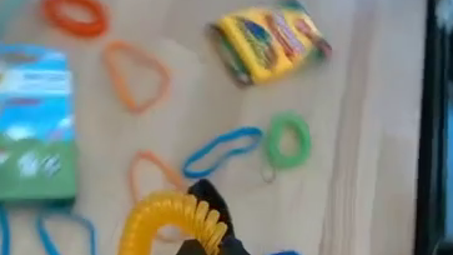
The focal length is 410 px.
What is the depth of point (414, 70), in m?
0.44
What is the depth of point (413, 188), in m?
0.38
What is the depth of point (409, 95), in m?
0.42
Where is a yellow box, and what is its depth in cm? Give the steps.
Position in the image: (268, 40)
Edge pixels: (255, 6), (283, 75)
Apparent size = sqrt((283 - 255)**2 + (75 - 6)**2) = 74 px
Actual size ~ 7.3 cm
Distance from the camera = focal length * actual size / apparent size = 410 * 7.3 / 74 = 40.4 cm
